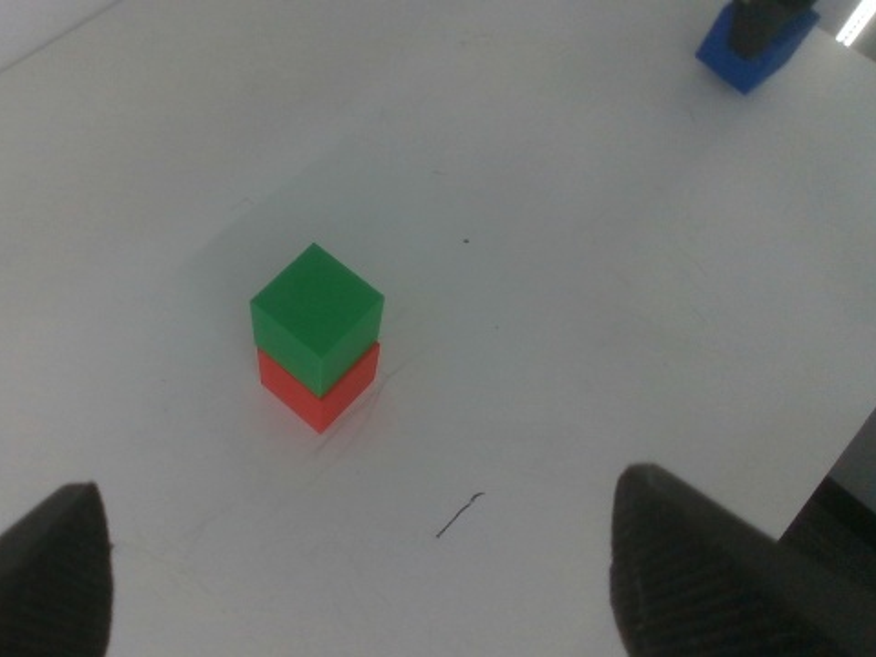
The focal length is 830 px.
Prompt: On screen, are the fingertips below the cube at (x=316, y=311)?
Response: Yes

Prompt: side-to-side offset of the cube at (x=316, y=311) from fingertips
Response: Left by 1.5 cm

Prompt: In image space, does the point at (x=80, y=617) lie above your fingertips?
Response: No

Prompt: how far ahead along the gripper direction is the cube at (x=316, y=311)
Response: 28.9 cm

